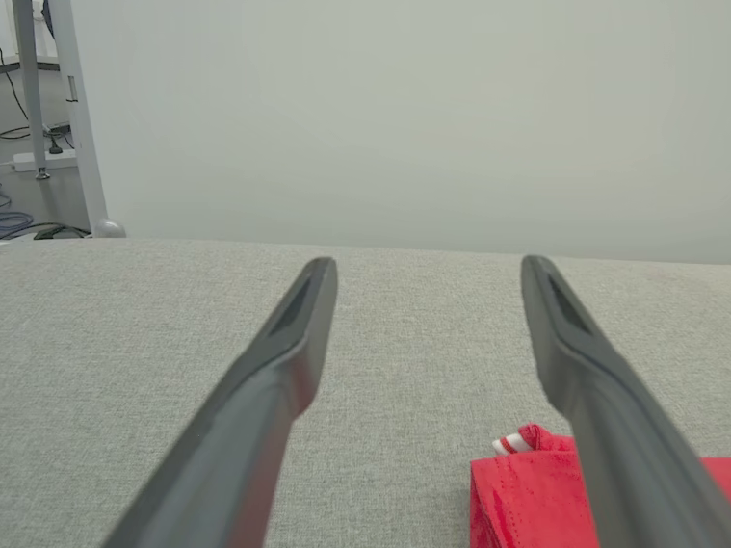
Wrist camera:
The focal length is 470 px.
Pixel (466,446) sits 0.27 m from the camera.
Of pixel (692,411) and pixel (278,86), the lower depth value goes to pixel (692,411).
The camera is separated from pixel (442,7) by 0.56 m.
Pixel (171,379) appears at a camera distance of 0.31 m.
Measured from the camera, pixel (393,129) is 0.65 m away.
